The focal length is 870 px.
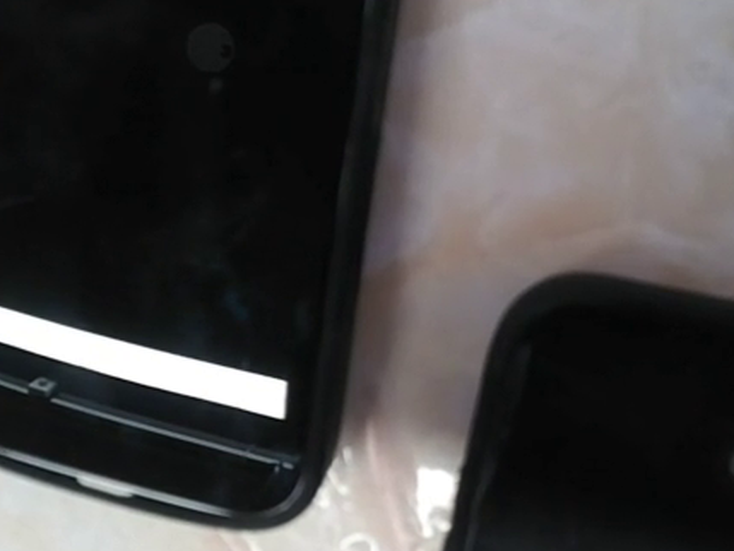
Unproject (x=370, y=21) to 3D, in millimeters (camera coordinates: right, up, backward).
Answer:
(0, 36, -119)

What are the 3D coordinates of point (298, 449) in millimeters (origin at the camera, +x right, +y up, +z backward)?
(-11, -27, -136)

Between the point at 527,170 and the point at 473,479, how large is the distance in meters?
0.049

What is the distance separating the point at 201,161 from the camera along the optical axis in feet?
0.420

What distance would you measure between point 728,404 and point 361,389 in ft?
0.188

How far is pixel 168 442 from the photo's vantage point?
14.0cm

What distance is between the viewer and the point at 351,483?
0.144 meters

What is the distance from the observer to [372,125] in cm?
12.4

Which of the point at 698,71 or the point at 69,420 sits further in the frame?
the point at 69,420

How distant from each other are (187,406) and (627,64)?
3.38 inches

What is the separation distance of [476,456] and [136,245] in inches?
2.45

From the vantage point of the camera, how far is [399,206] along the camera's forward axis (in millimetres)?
133

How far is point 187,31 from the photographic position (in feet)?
0.406

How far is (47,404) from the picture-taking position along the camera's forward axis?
14.2 centimetres

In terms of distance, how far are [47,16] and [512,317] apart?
8.5 centimetres

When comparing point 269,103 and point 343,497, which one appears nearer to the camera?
point 269,103

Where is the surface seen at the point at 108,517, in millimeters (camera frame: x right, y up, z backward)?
(-47, -45, -154)

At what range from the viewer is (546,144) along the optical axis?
127 mm

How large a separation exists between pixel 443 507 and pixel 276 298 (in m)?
0.045

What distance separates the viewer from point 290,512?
0.139m

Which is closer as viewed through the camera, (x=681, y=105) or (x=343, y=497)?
(x=681, y=105)
